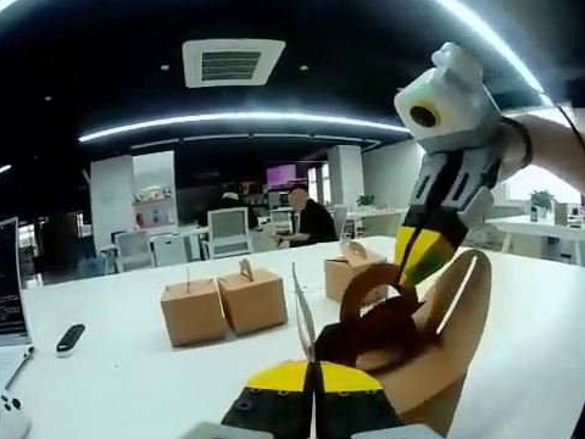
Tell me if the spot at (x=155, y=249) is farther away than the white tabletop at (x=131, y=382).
Yes.
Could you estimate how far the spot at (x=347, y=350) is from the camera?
16.3 cm.
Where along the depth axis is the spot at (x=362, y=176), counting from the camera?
625.8 cm.
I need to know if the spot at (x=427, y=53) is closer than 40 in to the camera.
No.
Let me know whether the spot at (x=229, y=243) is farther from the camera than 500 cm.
No.
